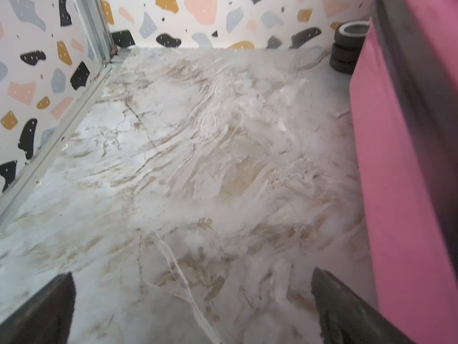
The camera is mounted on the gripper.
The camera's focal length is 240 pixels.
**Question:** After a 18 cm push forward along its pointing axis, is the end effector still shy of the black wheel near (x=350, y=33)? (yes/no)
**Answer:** Yes.

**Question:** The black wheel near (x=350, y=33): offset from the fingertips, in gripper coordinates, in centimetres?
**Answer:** 20.4 cm right, 6.8 cm up and 28.1 cm forward.

